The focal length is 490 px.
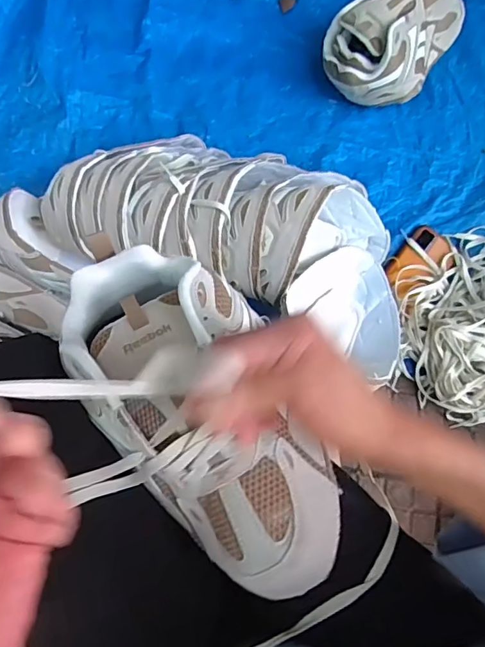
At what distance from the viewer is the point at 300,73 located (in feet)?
2.712

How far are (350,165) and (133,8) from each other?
45.7cm

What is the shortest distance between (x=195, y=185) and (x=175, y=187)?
0.093 ft

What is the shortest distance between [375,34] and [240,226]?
37.7 cm

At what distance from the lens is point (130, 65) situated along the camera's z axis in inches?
31.97

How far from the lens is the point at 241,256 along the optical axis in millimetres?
609

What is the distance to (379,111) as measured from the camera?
32.64 inches

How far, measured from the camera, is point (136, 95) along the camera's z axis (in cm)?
79.7

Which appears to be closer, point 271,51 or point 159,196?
point 159,196

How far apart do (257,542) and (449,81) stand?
836mm

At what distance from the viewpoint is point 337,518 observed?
1.012 ft

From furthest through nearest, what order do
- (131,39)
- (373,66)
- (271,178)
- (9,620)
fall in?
(131,39)
(373,66)
(271,178)
(9,620)

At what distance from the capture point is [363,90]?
0.760 metres

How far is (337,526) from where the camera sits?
30.7 centimetres

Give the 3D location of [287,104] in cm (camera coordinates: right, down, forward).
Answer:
(7.3, -35.7, 81.5)

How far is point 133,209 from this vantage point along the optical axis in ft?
1.992

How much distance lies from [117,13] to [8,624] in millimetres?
919

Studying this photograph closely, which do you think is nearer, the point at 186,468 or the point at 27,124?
the point at 186,468

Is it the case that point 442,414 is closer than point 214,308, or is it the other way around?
point 214,308

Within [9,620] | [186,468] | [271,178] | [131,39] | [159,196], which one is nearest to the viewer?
[9,620]

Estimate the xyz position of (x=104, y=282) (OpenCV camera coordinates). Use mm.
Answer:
(-98, -29, 346)

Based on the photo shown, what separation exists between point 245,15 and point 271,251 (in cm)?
49.4

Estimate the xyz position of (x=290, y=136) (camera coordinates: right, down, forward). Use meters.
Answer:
(0.077, -0.301, 0.804)
